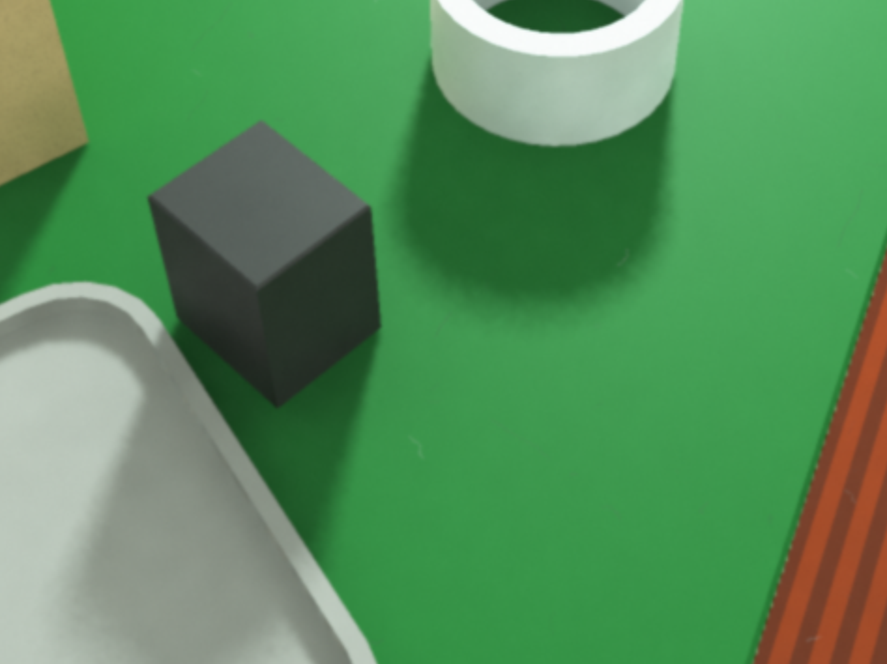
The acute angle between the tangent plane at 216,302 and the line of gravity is 0 degrees.
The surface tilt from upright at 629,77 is 0 degrees.
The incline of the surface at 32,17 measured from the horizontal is 90 degrees.
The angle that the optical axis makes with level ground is 54 degrees.
